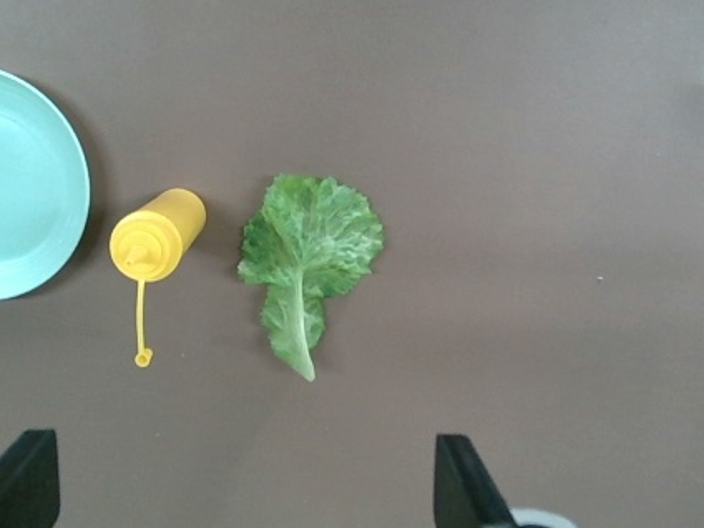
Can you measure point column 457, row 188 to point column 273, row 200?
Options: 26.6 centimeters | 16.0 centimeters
16.0 centimeters
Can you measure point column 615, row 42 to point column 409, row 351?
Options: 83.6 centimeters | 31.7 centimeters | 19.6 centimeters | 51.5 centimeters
31.7 centimeters
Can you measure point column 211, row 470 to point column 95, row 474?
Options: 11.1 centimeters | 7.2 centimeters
11.1 centimeters
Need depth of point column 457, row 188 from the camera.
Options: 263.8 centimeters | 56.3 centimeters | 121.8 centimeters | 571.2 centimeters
56.3 centimeters
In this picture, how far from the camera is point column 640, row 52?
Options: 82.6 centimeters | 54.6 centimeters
54.6 centimeters
